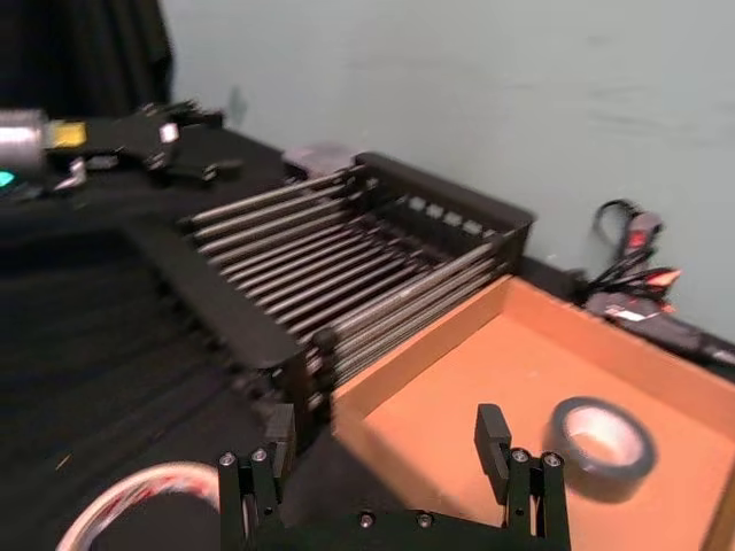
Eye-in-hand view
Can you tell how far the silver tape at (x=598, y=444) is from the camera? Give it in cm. approx. 29.8 centimeters
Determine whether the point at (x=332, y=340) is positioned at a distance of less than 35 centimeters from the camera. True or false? true
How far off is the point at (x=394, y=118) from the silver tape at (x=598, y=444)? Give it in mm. approx. 440 millimeters
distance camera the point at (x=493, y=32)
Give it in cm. approx. 44.1 centimeters
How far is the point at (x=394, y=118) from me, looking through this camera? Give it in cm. approx. 57.8 centimeters
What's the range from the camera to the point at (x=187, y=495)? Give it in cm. approx. 26.1 centimeters
